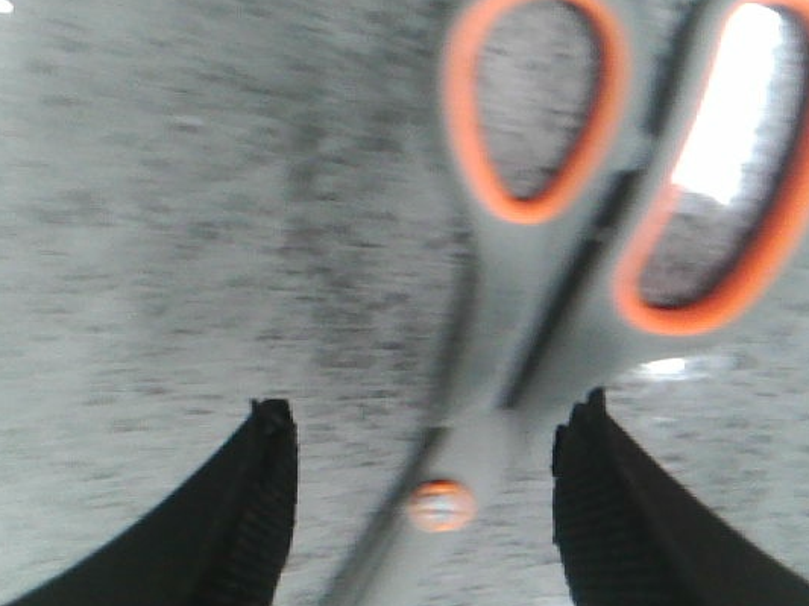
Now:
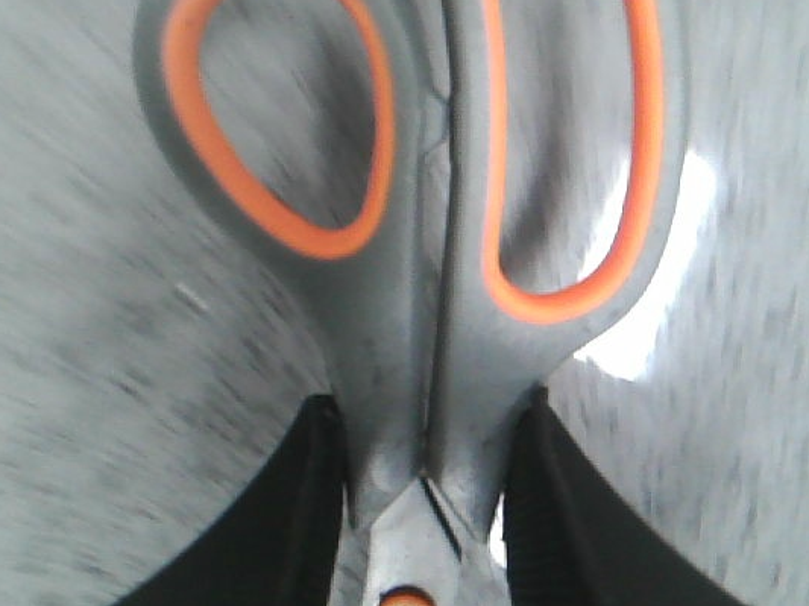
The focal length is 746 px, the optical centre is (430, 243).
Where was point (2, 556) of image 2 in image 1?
[69, 390]
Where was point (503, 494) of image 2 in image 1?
on the gripper
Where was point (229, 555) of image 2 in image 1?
on the gripper
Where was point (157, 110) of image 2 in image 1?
moved
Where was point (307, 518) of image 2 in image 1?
on the gripper
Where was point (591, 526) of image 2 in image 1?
on the gripper
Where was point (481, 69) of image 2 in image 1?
moved
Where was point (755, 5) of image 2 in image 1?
out of view
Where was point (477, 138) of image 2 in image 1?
moved
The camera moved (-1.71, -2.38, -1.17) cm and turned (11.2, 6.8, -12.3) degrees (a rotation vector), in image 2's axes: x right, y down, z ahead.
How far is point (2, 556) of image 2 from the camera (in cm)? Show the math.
In image 1: (69, 390)
Lens distortion: small
Without the rotation = (69, 390) rotated by (-11.2, -6.8, 12.3) degrees = (-113, 462)
Parallax in x = -113 − 2 = -115 px
Pixels from centre = -113 − 430 = -543 px
Depth = (focal length × move right − pixels from centre × move ahead) ÷ parallax = (746 × (-1.71) − (-543) × (-1.17)) ÷ (-115) = (-1275.66 − 635.31) ÷ (-115) = -1910.97 ÷ (-115) = 16.6 cm
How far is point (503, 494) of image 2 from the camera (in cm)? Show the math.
In image 1: it moves with the camera, so can't triangulate
Depth by eye ≈ 11.1 cm
